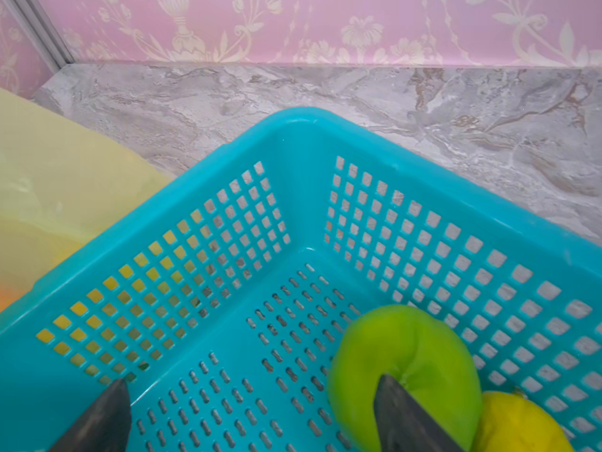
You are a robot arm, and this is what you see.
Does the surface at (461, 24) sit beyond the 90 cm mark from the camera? No
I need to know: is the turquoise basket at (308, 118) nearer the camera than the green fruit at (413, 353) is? No
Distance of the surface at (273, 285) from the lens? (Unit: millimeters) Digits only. 261
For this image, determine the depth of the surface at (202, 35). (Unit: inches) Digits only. 18.9
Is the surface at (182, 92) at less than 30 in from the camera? Yes
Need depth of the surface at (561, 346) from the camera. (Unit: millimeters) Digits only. 166
